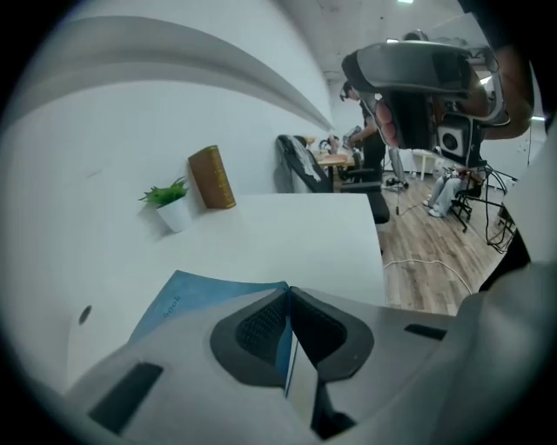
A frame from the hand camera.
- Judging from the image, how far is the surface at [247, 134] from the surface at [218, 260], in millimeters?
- 757 mm
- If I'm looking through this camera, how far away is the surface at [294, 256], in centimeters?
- 22.7 cm
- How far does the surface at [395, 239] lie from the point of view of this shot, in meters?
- 1.132 m
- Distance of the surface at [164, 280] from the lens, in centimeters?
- 21.0 cm
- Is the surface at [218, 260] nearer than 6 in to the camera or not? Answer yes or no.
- No
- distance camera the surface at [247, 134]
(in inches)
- 27.1 in
